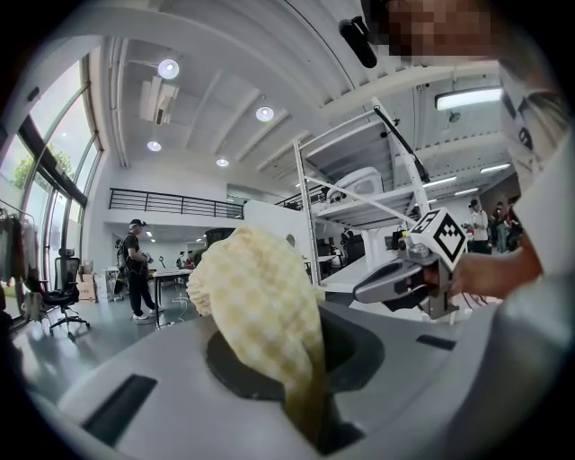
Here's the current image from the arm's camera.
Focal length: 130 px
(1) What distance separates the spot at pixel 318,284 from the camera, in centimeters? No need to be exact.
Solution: 75
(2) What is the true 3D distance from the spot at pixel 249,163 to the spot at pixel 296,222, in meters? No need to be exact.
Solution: 5.10
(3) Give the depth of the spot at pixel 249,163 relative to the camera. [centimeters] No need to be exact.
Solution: 730
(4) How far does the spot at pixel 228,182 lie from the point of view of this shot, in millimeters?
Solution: 6630
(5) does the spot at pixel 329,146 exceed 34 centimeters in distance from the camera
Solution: Yes
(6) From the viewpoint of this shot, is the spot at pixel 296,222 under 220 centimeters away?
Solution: No
